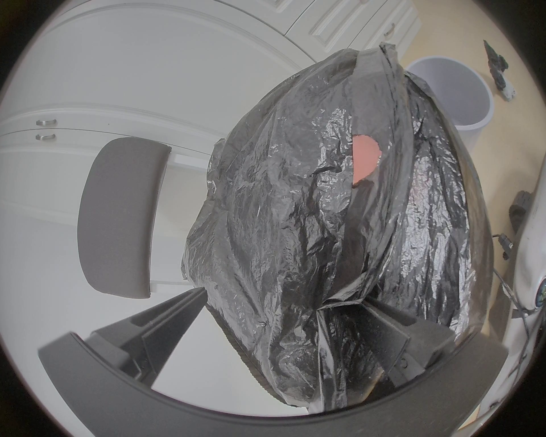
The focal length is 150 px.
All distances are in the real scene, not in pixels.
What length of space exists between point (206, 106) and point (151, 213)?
0.981 ft

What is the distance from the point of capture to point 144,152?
26.4cm

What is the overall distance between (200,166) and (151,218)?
17.9 centimetres

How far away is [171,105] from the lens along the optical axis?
0.859ft

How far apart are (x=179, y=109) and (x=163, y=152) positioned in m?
0.116

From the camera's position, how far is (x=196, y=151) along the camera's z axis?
1.236ft

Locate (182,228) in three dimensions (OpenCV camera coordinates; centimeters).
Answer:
(-37.0, 3.9, 54.9)

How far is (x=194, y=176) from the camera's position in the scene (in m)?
0.417

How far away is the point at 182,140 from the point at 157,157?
9.0 centimetres

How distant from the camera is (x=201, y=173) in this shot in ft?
1.367

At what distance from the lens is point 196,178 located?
16.72 inches

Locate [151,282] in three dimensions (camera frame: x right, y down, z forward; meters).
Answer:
(-0.298, 0.154, 0.280)

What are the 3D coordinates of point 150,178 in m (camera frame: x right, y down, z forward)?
(-0.285, -0.095, 0.275)

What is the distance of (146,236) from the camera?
0.267m

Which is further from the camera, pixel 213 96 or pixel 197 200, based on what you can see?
pixel 197 200

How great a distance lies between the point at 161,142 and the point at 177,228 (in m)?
0.339

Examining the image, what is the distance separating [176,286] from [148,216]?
0.592 feet

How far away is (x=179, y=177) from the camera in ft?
1.315

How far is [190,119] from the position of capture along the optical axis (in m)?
0.308
